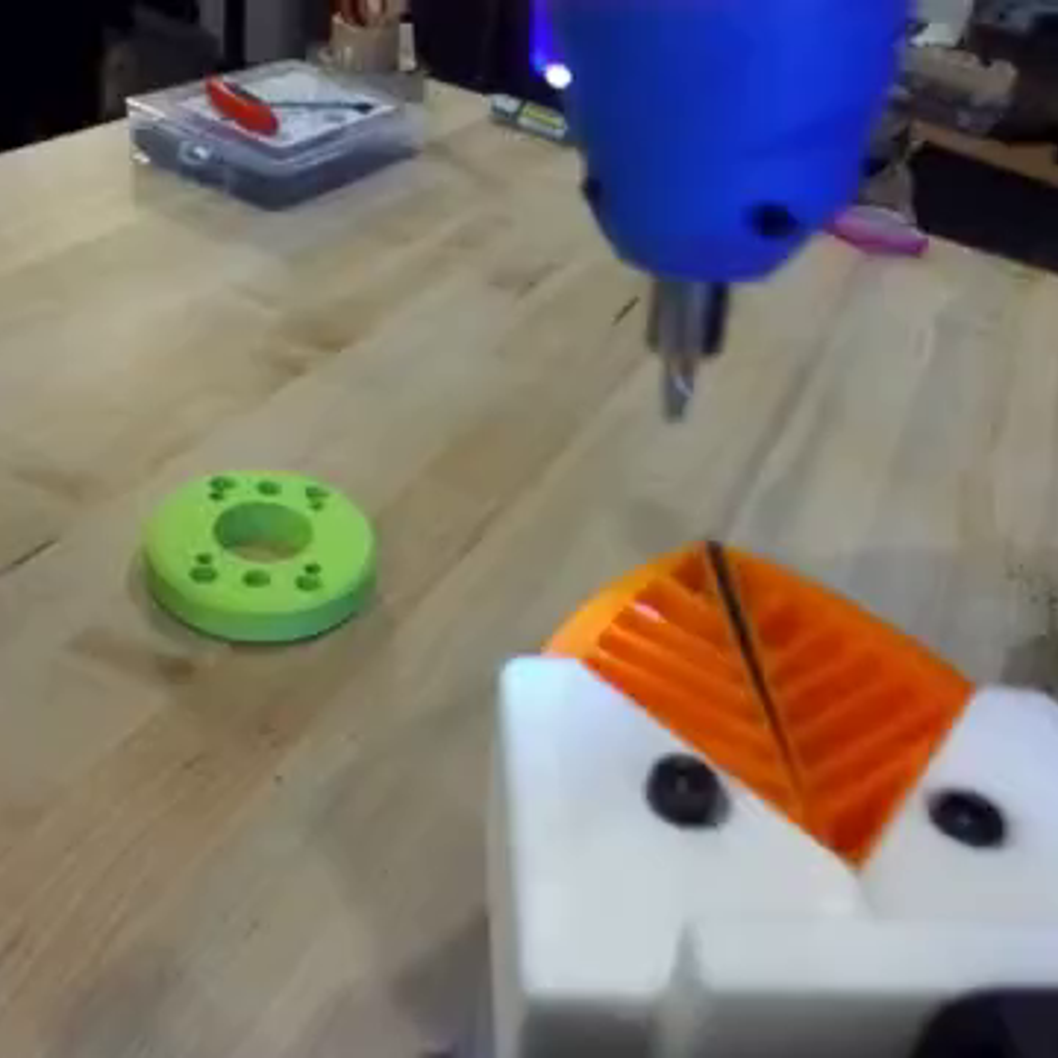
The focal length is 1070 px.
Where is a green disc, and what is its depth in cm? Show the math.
Location: (260, 539)
Opposite edges: (142, 556), (374, 556)
Size in the image = 374 - 142 = 232 px
True size ≈ 8.6 cm
Depth = focal length * true size / size in the image = 1070 * 8.6 / 232 = 39.7 cm
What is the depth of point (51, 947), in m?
0.288
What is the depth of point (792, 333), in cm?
68.4
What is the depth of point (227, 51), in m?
2.764
